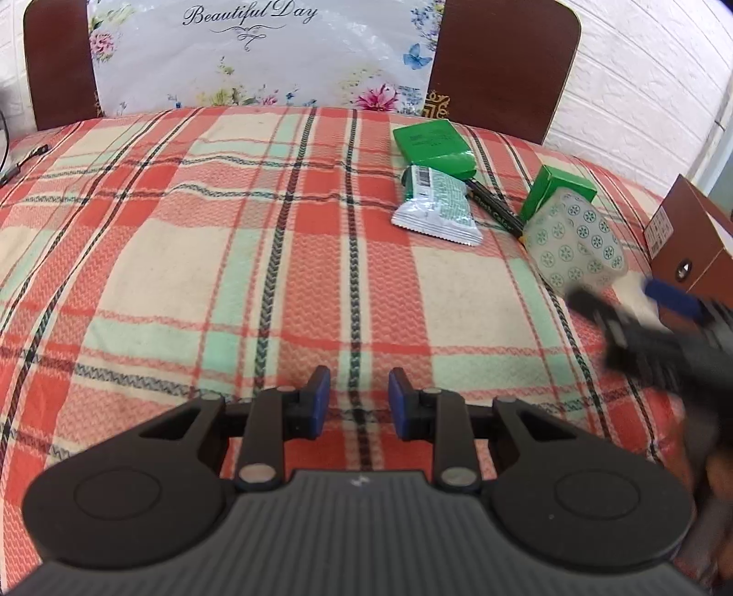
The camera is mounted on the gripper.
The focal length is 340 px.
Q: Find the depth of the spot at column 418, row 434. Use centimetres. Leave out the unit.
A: 10
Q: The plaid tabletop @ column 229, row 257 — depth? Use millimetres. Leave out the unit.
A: 197
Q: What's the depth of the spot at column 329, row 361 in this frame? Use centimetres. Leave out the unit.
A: 16
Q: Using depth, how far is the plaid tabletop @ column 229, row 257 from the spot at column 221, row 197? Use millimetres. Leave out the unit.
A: 67
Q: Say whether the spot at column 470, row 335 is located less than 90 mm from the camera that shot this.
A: Nope
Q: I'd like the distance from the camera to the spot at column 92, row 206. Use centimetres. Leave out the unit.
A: 21
